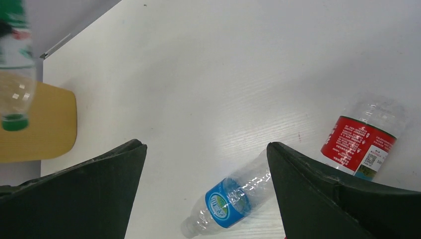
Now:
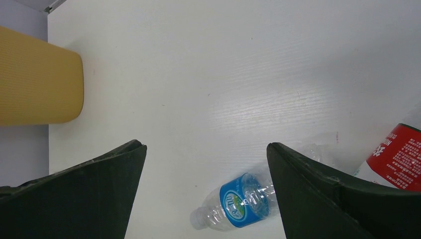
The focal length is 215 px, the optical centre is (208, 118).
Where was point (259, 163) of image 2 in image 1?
[239, 168]
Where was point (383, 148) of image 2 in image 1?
[330, 137]
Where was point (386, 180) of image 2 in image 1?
[334, 161]
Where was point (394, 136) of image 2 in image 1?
[336, 126]
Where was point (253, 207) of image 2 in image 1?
[236, 205]
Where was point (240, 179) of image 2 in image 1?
[222, 182]
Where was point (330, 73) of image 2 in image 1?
[286, 85]
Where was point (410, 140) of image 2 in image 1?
[345, 126]
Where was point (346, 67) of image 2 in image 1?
[298, 79]
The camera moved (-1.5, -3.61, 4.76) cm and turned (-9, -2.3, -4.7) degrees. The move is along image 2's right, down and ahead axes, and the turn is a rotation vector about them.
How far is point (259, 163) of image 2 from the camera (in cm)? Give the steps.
Match in image 1: (239, 168)
Lens distortion: small
With the camera's turn undone = (239, 168) rotated by (9, 2.3, 4.7) degrees = (244, 136)
Disparity in y = 136 - 163 = -27 px
Pixels from centre = 136 - 118 = 18 px
Depth = (focal length × move down - pixels from centre × move ahead) / disparity = (215 × (-3.61) - 18 × 4.76) / (-27) = (-776.15 - 85.68) / (-27) = -861.83 / (-27) = 31.9 cm
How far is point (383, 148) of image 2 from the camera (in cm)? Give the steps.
Match in image 1: (330, 137)
Lens distortion: small
With the camera's turn undone = (330, 137) rotated by (9, 2.3, 4.7) degrees = (340, 114)
Disparity in x = 340 - 383 = -43 px
Pixels from centre = 340 - 208 = 132 px
Depth = (focal length × move right - pixels from centre × move ahead) / disparity = (215 × (-1.5) - 132 × 4.76) / (-43) = (-322.5 - 628.32) / (-43) = -950.82 / (-43) = 22.1 cm
